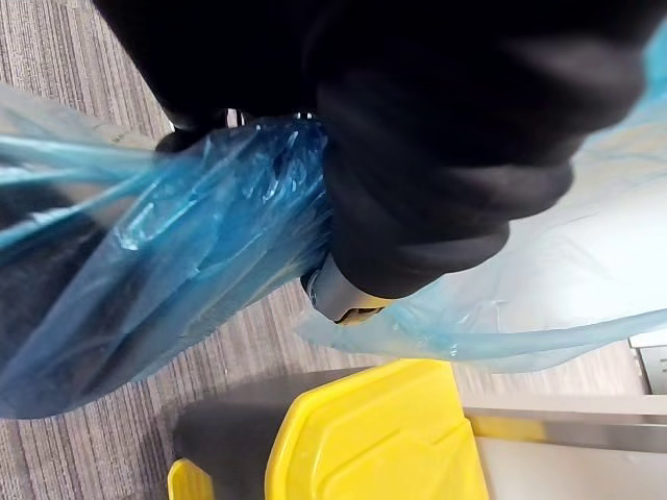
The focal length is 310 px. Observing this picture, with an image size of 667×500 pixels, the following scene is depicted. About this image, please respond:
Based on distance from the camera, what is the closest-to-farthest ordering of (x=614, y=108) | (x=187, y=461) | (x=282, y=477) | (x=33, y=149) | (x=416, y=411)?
1. (x=614, y=108)
2. (x=33, y=149)
3. (x=282, y=477)
4. (x=416, y=411)
5. (x=187, y=461)

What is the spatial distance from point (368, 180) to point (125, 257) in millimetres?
70

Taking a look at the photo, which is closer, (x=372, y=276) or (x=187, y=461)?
(x=372, y=276)

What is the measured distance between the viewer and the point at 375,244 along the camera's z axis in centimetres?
8.3

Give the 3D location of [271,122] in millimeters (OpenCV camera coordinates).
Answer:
(-20, -40, 92)

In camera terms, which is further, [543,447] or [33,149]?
[543,447]

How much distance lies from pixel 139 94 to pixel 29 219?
0.752 m

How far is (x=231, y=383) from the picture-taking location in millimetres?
650

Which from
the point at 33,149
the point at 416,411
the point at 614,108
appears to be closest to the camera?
the point at 614,108

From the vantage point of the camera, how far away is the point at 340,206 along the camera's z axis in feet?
0.265

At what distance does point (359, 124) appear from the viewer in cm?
6.1

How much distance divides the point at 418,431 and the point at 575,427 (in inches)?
8.23

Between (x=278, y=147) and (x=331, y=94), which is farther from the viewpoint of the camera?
(x=278, y=147)

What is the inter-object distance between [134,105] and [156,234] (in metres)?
0.742

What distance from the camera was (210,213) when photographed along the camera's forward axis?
0.093 metres

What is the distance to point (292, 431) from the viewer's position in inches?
10.98

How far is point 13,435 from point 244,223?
61.1 centimetres

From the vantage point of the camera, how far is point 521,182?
6.2cm

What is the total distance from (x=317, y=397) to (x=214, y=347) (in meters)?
0.406

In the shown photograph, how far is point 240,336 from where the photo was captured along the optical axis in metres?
0.683

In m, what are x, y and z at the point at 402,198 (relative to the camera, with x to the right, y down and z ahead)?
(0.013, -0.013, 0.068)

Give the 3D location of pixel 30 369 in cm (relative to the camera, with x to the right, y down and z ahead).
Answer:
(-8.2, 2.9, 8.2)

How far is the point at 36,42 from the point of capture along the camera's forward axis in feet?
1.825
